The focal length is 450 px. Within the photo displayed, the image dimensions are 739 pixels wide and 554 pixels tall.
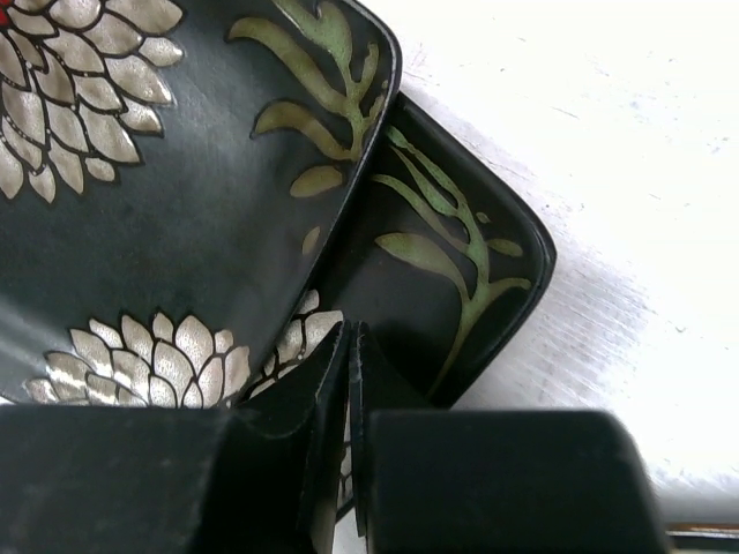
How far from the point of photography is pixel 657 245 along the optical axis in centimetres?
12.6

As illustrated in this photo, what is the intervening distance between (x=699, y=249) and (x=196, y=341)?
0.536 feet

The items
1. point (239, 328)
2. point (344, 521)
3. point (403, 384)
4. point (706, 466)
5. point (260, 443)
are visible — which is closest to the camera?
point (260, 443)

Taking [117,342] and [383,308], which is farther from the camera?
[117,342]

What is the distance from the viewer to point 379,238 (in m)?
0.142

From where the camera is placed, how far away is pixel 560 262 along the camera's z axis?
0.137m

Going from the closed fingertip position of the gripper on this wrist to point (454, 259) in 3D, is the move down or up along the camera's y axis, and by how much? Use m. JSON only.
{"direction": "up", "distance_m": 0.024}

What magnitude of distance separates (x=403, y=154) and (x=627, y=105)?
2.63 inches

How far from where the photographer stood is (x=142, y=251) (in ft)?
0.540

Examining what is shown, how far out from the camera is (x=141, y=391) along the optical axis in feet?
0.596

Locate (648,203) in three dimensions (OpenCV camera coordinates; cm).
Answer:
(7.9, -2.3, 12.7)

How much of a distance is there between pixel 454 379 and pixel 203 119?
11.3cm

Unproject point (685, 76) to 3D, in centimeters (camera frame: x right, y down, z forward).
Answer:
(8.8, -5.8, 12.4)

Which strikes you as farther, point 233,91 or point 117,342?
point 117,342

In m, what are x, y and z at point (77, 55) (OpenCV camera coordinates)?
(-0.094, -0.074, 0.144)

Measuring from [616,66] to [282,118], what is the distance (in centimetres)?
10.1

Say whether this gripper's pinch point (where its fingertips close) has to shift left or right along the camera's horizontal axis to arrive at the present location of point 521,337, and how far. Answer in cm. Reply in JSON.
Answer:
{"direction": "right", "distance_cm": 5.4}

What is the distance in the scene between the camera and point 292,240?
0.488 feet

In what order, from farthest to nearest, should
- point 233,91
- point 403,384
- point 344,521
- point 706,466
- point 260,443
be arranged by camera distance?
1. point 233,91
2. point 706,466
3. point 403,384
4. point 344,521
5. point 260,443

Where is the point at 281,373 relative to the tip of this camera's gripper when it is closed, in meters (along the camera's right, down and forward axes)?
(-0.026, 0.016, 0.013)

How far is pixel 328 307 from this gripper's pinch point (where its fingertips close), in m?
0.012

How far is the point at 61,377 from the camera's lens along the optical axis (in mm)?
183

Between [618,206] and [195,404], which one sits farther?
[195,404]

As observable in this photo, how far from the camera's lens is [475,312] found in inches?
4.86

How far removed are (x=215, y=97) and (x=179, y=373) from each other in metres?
0.102

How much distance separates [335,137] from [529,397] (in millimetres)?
100

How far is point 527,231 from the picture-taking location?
0.110 metres
